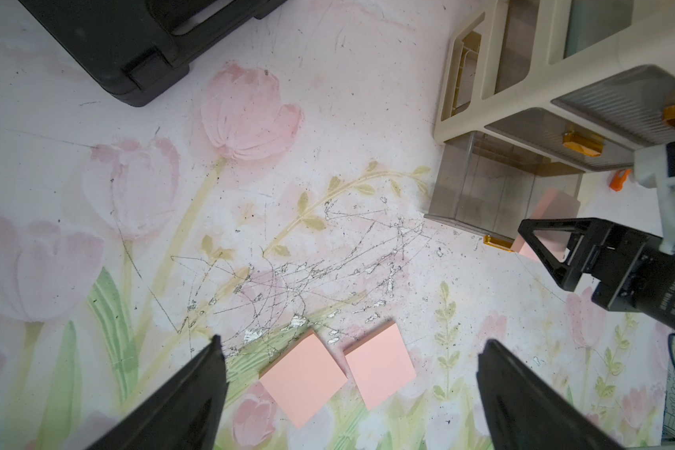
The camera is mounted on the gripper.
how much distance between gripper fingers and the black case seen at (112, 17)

306mm

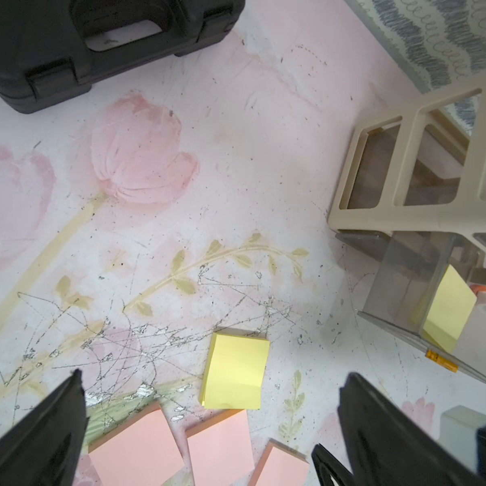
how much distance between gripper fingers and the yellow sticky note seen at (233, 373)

250mm

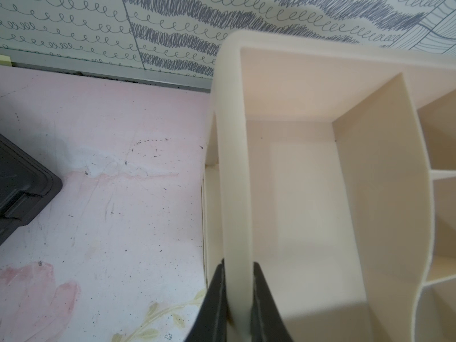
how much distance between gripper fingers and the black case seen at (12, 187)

293mm

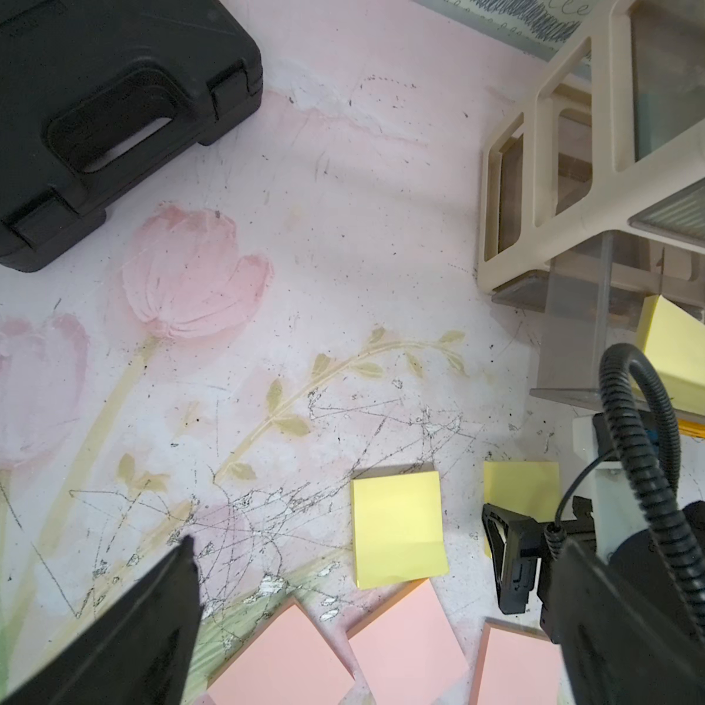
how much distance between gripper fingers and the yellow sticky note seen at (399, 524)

249mm

